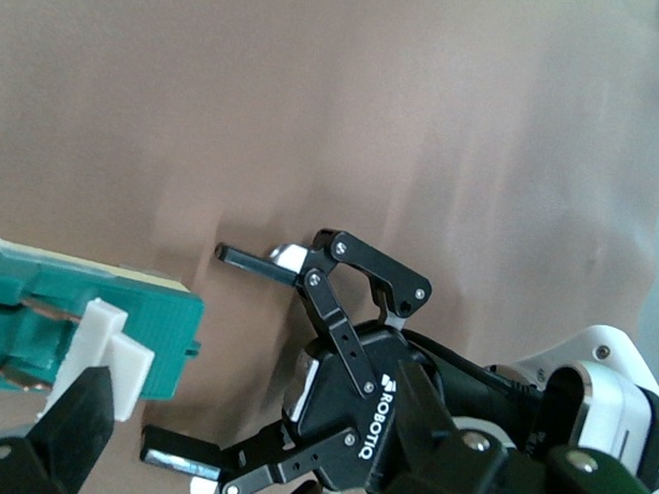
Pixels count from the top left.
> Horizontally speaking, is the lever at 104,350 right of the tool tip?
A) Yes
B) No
B
